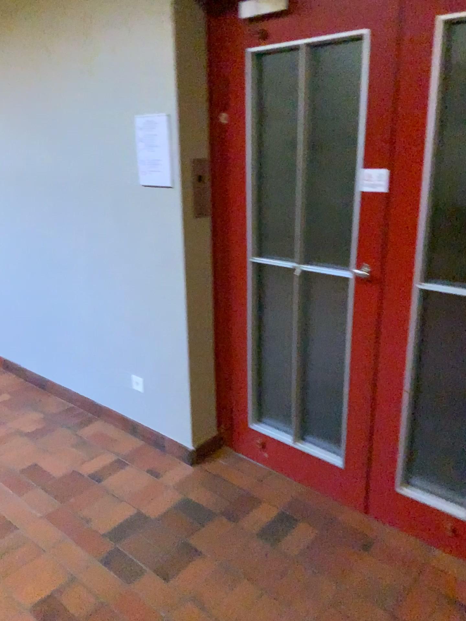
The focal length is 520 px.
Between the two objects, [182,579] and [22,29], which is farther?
[22,29]

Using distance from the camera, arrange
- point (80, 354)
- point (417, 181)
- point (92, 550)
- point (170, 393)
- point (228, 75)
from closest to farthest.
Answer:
point (417, 181) < point (92, 550) < point (228, 75) < point (170, 393) < point (80, 354)

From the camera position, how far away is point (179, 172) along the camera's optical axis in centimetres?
229

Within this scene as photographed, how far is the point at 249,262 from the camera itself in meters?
2.44

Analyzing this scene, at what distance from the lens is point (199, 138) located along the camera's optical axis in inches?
92.1

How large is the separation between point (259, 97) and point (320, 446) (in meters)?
1.96

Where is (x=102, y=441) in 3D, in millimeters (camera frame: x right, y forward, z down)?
(-721, 2865, 765)

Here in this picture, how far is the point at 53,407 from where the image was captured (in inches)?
127

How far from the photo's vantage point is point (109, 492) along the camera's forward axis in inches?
96.2

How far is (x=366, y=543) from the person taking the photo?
2115 millimetres

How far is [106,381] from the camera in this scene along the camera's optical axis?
3.03 m

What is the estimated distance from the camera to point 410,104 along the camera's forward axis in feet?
5.72

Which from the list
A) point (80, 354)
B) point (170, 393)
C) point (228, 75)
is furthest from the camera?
point (80, 354)

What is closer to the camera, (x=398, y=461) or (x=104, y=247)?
(x=398, y=461)

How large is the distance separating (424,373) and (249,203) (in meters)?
1.05

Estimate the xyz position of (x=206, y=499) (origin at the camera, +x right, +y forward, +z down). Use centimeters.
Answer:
(-12, 238, 90)

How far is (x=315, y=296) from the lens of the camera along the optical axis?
4086mm

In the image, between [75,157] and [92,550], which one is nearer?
[92,550]

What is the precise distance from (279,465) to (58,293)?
166 cm

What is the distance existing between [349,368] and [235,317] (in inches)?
24.5

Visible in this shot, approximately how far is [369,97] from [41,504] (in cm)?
221

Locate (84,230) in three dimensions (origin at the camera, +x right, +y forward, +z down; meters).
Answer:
(-0.80, 2.80, -0.40)

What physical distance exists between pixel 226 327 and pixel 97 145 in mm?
1106
